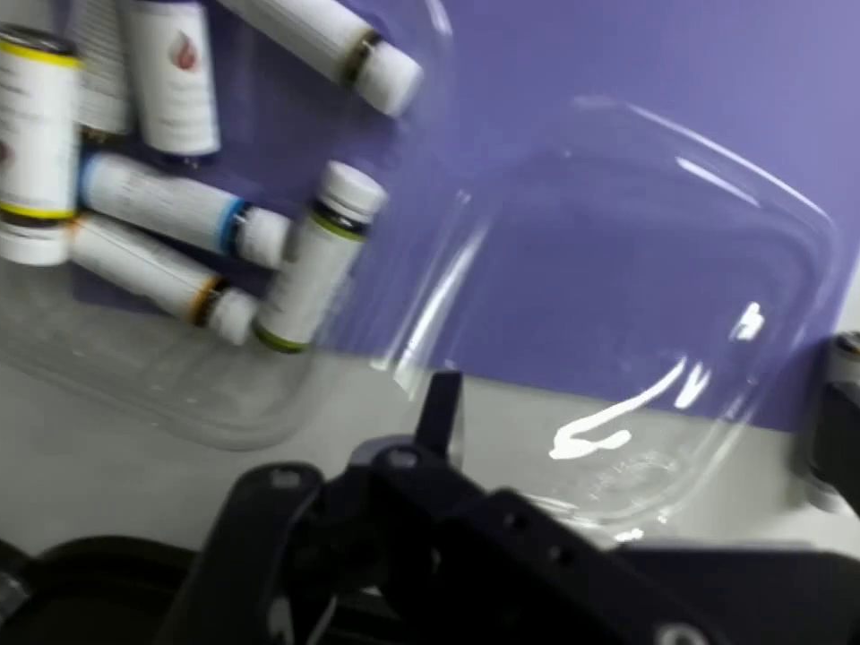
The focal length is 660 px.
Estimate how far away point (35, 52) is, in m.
0.212
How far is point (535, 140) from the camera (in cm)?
26.2
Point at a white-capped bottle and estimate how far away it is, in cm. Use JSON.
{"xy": [172, 64], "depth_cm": 22.4}
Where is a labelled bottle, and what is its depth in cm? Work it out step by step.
Pixel: (323, 249)
Edges: (273, 348), (361, 173)
Size in pixels = sqrt((361 - 273)^2 + (348 - 173)^2) = 196 px
Real size: about 8.1 cm
Distance = focal length * real size / size in pixels = 660 * 8.1 / 196 = 27.3 cm
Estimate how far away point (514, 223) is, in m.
0.273
